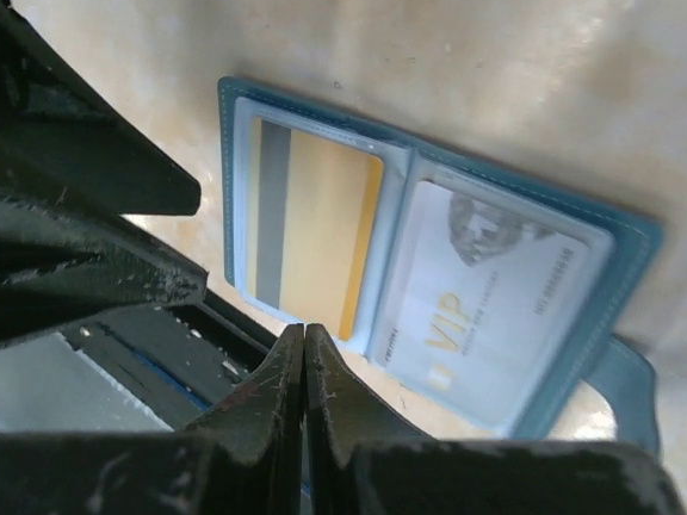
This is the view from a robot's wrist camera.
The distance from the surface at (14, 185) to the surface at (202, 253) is 0.154 m.
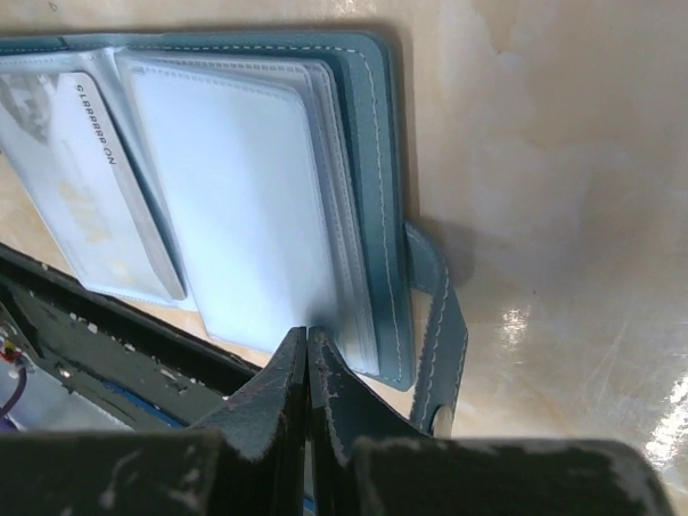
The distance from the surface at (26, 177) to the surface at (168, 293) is 0.064 m.
